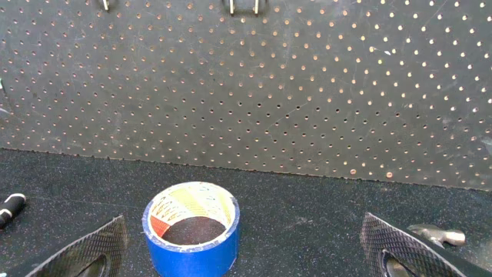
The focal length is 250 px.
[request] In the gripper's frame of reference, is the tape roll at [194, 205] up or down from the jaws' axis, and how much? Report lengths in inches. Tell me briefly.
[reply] Move 4.8in down.
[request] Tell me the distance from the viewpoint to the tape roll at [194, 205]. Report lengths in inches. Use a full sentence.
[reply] The distance between the lens and the tape roll at [194, 205] is 11.0in.
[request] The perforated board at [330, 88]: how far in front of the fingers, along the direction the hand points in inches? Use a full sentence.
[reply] Along the gripper's pointing direction, the perforated board at [330, 88] lies ahead of the fingertips by 9.3in.
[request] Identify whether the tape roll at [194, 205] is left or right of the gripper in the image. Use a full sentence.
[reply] From the hand's current position, the tape roll at [194, 205] is to the left.
